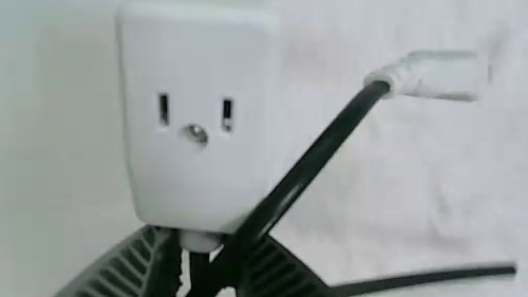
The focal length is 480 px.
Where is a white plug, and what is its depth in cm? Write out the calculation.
Location: (200, 53)
Edges: (124, 110), (269, 110)
Apparent size = 269 - 124 = 145 px
Real size ≈ 3.1 cm
Depth = focal length × real size / apparent size = 480 × 3.1 / 145 = 10.3 cm
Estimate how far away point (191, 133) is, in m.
0.103
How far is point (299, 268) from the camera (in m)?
0.105
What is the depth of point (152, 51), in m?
0.095
